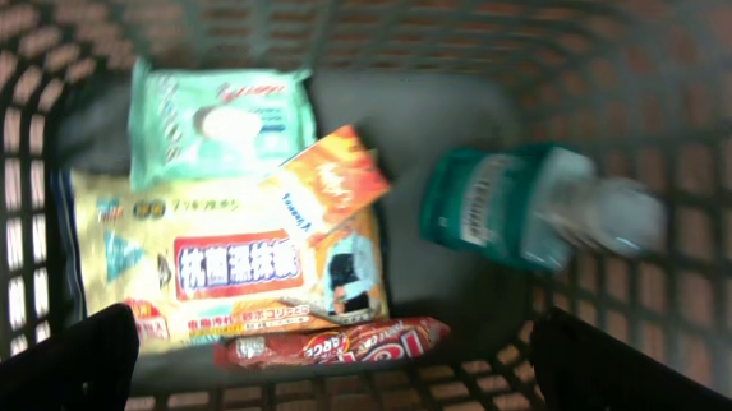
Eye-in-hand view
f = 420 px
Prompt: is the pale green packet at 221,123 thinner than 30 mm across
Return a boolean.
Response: false

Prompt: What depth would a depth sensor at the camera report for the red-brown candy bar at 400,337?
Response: 297 mm

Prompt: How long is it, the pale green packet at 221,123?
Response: 125 mm

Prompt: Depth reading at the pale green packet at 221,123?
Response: 278 mm

